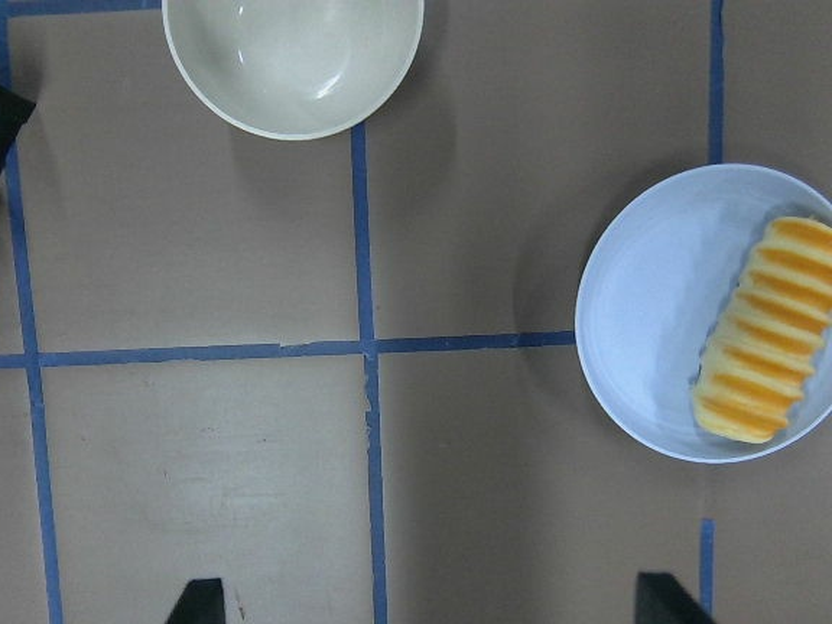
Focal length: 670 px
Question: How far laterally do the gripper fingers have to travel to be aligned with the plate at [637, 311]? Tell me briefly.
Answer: About 16.9 centimetres to the right.

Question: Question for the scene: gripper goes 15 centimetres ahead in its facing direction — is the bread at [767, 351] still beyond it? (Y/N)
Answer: Y.

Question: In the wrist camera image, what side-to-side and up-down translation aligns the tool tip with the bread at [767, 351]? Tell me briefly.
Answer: It needs 23.9 centimetres to the right and 2.5 centimetres up.

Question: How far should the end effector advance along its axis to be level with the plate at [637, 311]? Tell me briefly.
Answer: Still 31.7 centimetres.

